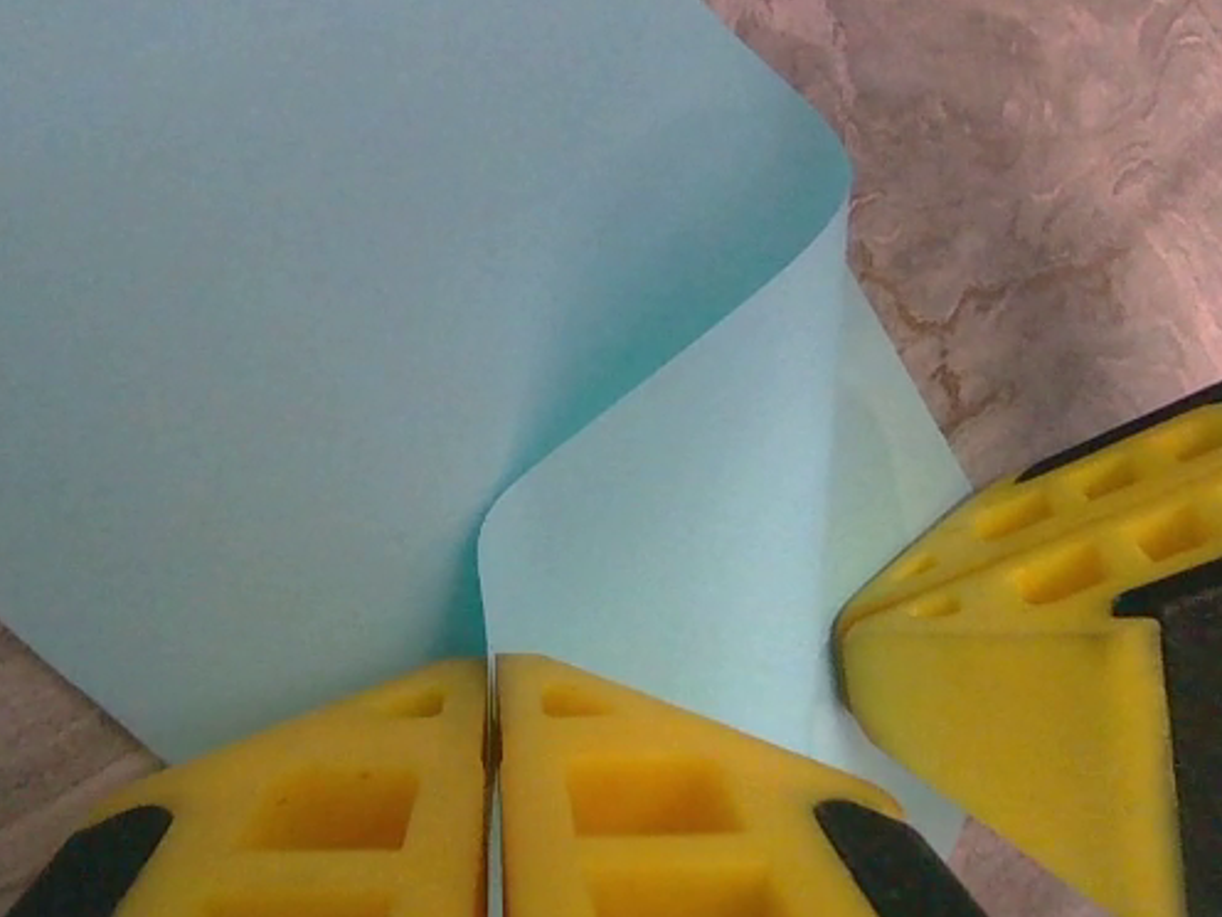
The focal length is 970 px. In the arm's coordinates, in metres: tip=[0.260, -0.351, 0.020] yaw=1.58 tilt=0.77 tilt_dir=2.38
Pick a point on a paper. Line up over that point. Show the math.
Paper: at (208, 154)
Going straight down, the gripper lands at: (466, 700)
Offset right in the image ≈ -0.028 m
Offset up in the image ≈ 0.051 m
Image right, in the arm's axes = (cos(yaw), sin(yaw)) = (cos(1.58), sin(1.58)) = (-0.009, 1.000)
Image up, in the arm's axes = (-sin(yaw), cos(yaw)) = (-1.000, -0.009)
Move = offset right * image right + offset up * image up = -0.028 * (-0.009, 1.000) + 0.051 * (-1.000, -0.009) = (-0.051, -0.028) m
Goal = tip + move = (0.260, -0.351) + (-0.051, -0.028) = (0.209, -0.379) m
Length of the move = sqrt((-0.051)^2 + (-0.028)^2) = 0.058 m
Lined up before the move (within 0.02 m)? 0.058 >= 0.02, so no
